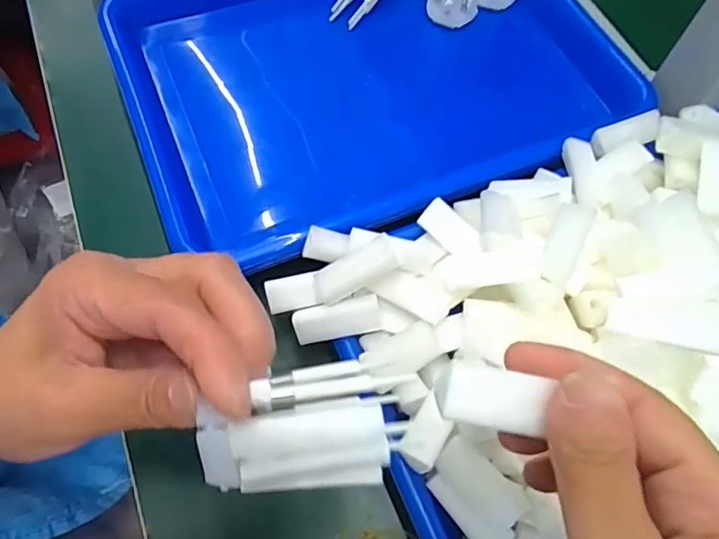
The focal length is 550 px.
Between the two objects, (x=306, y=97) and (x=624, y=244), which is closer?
(x=624, y=244)

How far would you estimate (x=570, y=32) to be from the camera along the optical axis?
1.460ft

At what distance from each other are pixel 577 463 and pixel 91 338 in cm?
15.7

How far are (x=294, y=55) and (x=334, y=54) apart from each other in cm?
3.5

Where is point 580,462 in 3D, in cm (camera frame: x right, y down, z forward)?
(5.9, 5.1, 14.6)

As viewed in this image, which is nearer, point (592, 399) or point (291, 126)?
point (592, 399)

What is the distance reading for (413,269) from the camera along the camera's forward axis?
0.30 meters

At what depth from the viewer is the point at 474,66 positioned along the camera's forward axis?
492 mm

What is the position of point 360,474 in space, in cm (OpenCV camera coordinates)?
(0.0, 6.5, 17.3)

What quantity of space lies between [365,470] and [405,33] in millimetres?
407

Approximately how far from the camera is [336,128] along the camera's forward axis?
537 millimetres

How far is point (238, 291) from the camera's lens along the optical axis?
7.12 inches

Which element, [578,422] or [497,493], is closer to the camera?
[578,422]

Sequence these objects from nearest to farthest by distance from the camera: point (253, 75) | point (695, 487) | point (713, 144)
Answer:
1. point (695, 487)
2. point (713, 144)
3. point (253, 75)

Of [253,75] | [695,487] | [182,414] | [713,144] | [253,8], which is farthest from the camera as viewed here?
[253,75]

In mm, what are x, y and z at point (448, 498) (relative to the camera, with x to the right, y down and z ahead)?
(43, 110, 262)

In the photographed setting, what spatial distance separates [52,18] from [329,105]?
71.1cm

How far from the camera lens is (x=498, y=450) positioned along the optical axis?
26.5 cm

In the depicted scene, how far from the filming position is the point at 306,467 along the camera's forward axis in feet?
0.54

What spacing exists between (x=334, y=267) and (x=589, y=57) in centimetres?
31.4

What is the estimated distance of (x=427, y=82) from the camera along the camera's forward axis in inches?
20.05

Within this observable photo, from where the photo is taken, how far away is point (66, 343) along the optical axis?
0.608 feet

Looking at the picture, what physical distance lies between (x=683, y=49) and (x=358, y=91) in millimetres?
267
